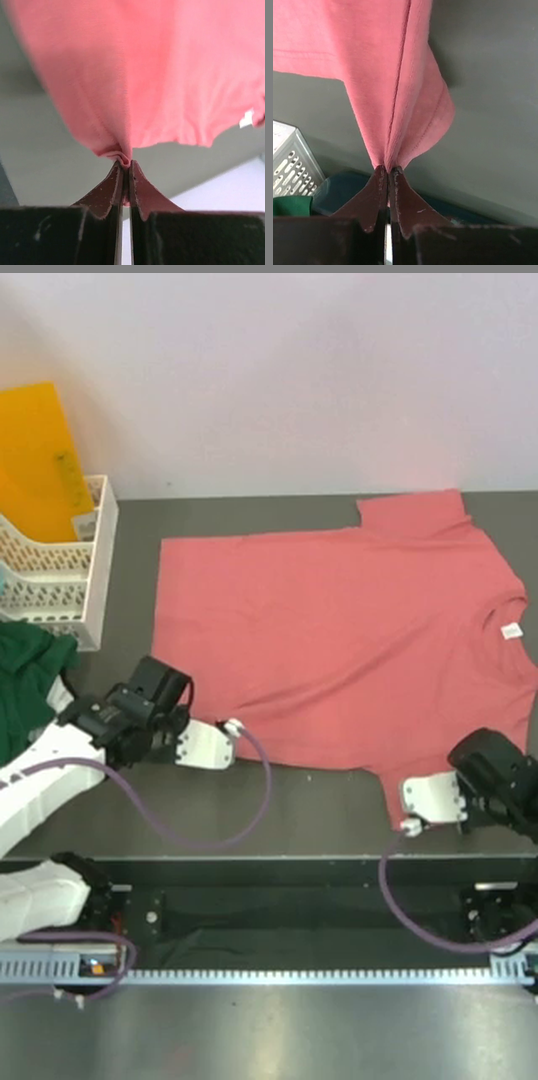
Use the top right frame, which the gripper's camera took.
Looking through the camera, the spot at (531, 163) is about 8.3 in away.
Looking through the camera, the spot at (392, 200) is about 3.7 in away.
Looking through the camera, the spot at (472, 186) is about 10.4 in away.
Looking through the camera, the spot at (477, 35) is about 6.1 in away.
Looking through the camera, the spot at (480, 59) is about 6.5 in away.
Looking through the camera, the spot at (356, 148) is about 12.1 in away.
